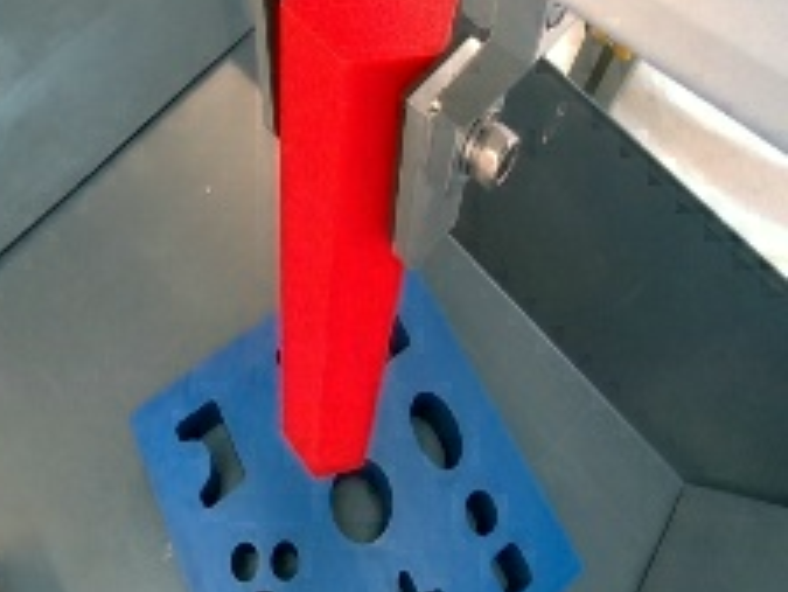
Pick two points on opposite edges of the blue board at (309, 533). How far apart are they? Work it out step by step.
True size: about 23.5 cm
Edge pixels: (187, 578), (520, 457)
Size in pixels = sqrt((520 - 187)^2 + (578 - 457)^2) = 354 px
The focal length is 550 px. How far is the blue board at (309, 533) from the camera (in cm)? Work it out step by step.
Distance from the camera = focal length * true size / size in pixels = 550 * 23.5 / 354 = 36.5 cm
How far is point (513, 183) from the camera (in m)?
0.44
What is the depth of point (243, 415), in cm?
38.9
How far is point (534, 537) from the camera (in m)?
0.37
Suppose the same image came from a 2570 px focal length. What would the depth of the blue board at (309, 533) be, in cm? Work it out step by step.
Distance from the camera = focal length * true size / size in pixels = 2570 * 23.5 / 354 = 170.6 cm
